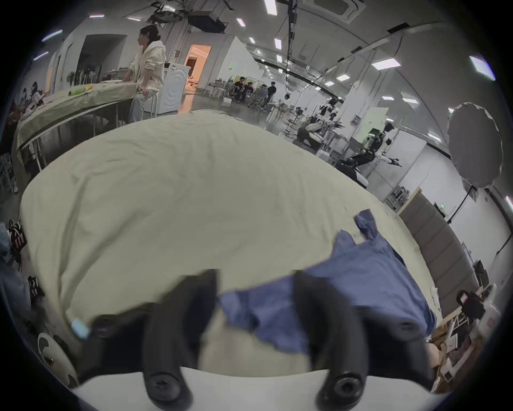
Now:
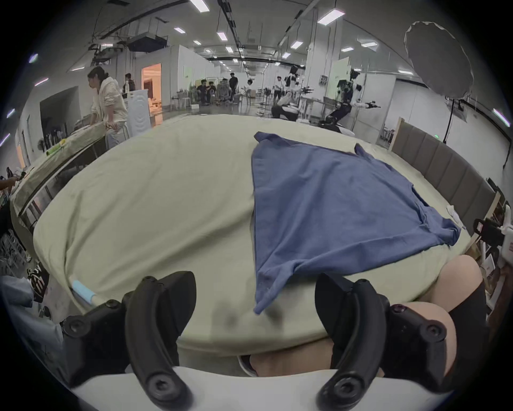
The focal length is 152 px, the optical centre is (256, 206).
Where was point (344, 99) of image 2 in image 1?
[370, 147]
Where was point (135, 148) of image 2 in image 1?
[161, 137]
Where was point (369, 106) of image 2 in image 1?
[392, 162]
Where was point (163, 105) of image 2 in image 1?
[198, 87]
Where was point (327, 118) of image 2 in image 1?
[348, 159]
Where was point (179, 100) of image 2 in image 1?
[215, 88]
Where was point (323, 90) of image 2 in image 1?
[352, 129]
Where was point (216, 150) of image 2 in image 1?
[253, 184]
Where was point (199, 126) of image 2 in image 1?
[235, 136]
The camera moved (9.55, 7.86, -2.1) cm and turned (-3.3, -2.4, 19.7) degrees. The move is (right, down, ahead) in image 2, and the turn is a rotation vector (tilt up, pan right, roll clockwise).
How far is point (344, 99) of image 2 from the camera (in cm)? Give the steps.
Match in image 1: (370, 147)
Lens distortion: too large to triangulate
Depth ≈ 200.7 cm
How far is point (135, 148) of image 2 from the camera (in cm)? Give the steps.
Match in image 1: (161, 137)
Lens distortion: too large to triangulate
Depth ≈ 39.9 cm
